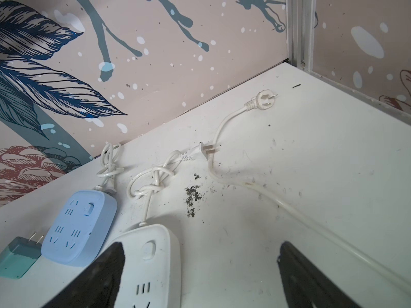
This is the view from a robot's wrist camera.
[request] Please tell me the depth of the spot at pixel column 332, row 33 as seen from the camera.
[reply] about 32.7 centimetres
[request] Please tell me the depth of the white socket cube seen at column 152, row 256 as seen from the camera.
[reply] about 18.8 centimetres
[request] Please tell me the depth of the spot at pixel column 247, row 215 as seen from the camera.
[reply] about 21.3 centimetres
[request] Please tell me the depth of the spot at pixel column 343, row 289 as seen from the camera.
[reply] about 14.8 centimetres
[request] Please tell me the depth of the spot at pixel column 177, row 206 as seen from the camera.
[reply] about 25.4 centimetres
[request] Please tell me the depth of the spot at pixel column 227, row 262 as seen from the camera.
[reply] about 18.9 centimetres
